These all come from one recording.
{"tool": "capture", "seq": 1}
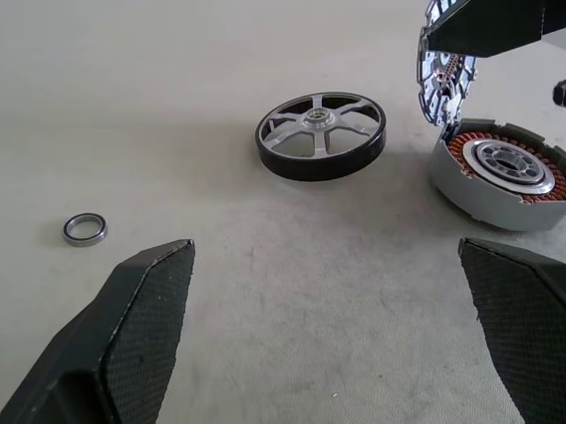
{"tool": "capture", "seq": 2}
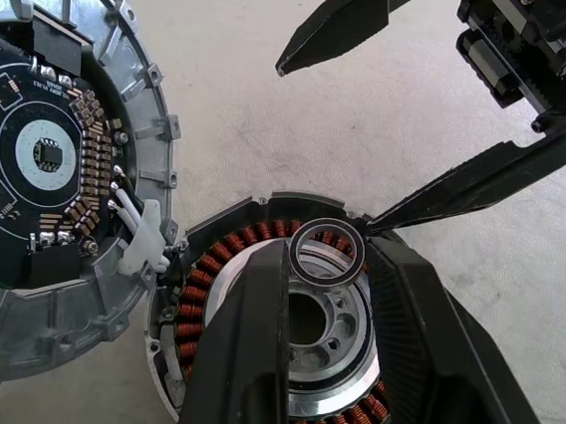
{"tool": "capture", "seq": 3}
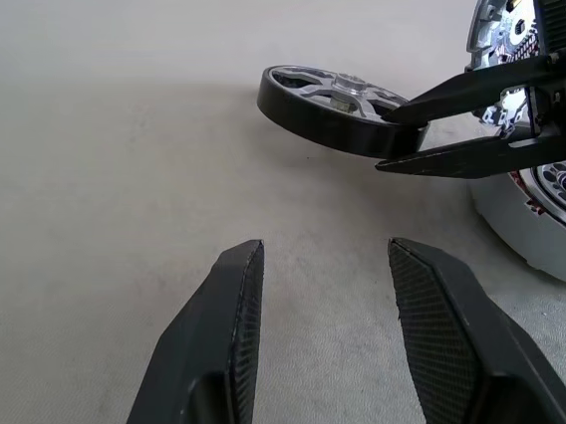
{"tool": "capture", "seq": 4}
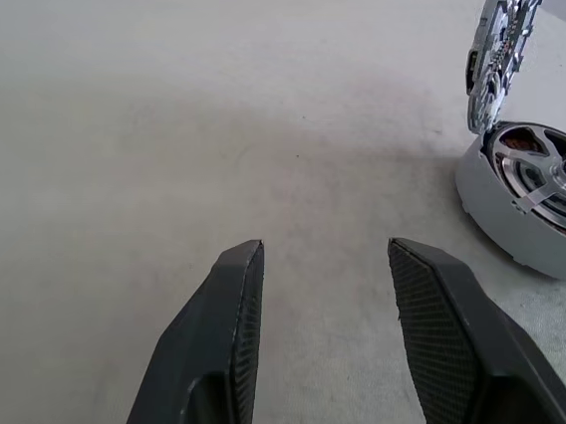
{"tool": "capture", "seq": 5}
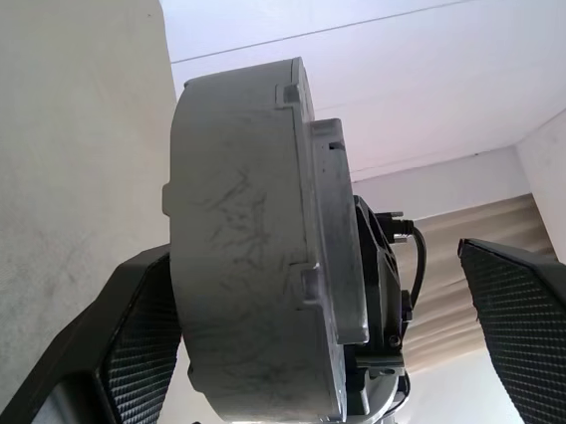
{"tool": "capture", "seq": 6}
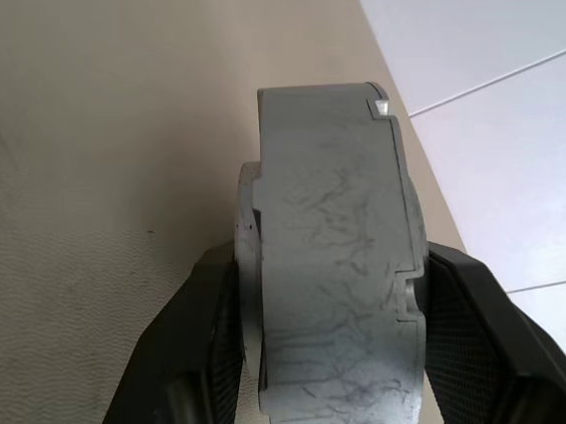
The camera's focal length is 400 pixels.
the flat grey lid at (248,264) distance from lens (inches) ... 3.1
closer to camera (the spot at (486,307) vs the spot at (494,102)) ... spot at (486,307)
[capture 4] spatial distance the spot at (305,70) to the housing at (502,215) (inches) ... 5.0
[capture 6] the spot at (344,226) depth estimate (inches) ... 3.0
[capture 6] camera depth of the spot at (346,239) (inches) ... 2.9
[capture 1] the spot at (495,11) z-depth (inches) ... 5.9
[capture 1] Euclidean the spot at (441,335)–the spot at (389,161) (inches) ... 4.2
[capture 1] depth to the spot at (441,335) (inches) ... 5.8
